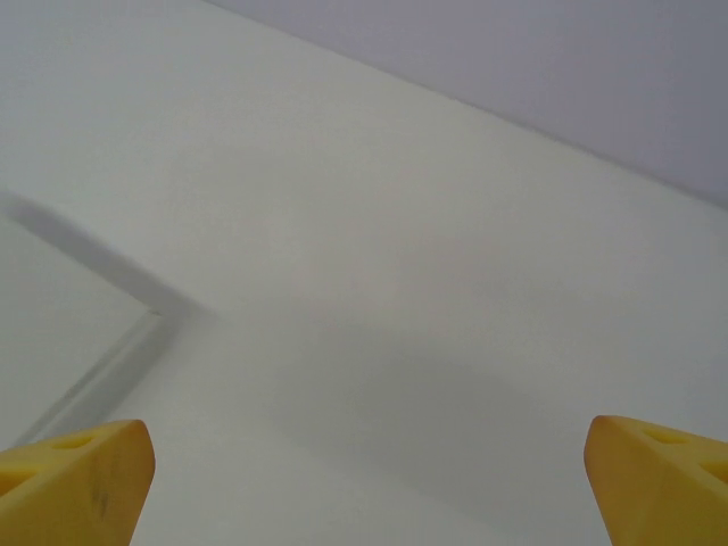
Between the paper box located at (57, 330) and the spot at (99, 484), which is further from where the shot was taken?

The paper box located at (57, 330) is the farther one.

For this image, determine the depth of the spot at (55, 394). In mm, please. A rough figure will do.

Depth: 247 mm.

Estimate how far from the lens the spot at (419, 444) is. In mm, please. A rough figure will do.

Depth: 274 mm.

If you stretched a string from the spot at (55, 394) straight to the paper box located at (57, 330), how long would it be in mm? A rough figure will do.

I get 40 mm.

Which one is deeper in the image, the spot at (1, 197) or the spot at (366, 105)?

I'd go with the spot at (366, 105).

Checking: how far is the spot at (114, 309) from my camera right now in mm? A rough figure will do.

The spot at (114, 309) sits about 280 mm away.

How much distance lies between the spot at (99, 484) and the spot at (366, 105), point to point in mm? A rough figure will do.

Just about 428 mm.

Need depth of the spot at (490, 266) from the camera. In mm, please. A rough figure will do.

367 mm from the camera.

